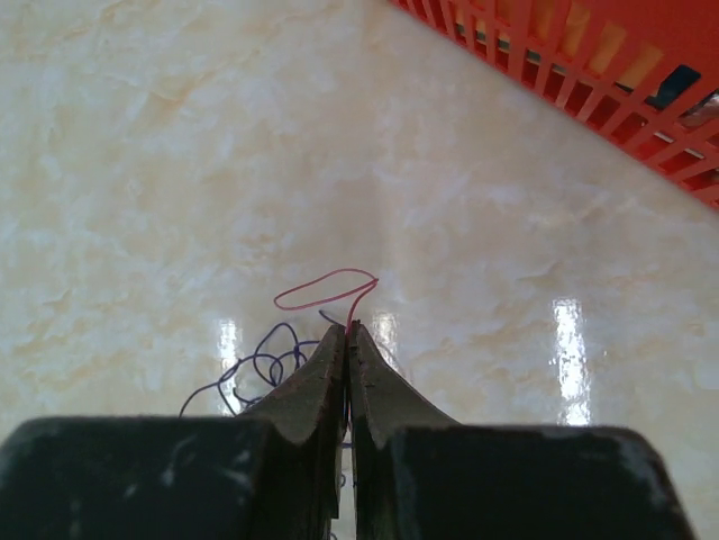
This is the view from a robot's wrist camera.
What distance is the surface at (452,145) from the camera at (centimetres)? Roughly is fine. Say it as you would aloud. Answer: twenty-eight centimetres
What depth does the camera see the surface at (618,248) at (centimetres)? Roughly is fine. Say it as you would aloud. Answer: twenty-five centimetres
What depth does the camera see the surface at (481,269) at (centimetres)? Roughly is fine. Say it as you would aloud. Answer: twenty-seven centimetres
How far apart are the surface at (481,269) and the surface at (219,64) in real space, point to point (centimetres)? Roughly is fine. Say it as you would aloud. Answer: twenty-three centimetres
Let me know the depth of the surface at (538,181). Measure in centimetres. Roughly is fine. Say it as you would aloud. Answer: twenty-six centimetres
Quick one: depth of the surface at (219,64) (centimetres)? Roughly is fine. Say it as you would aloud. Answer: thirty-two centimetres
